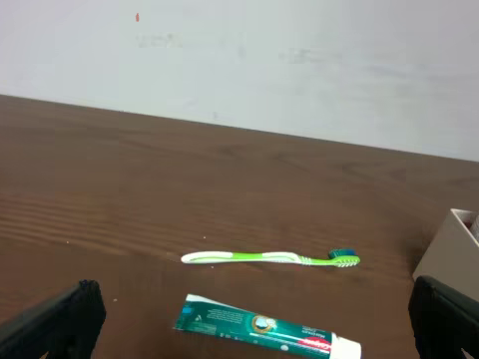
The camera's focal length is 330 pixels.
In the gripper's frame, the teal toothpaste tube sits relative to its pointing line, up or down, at 5.6 inches down.
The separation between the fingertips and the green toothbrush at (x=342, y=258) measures 10.9 inches.
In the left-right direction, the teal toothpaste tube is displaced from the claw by 1.2 inches to the left.
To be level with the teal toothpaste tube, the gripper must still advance 4.5 inches.
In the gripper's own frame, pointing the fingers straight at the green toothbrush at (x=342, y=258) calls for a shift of 4.0 inches to the right and 6.2 inches down.
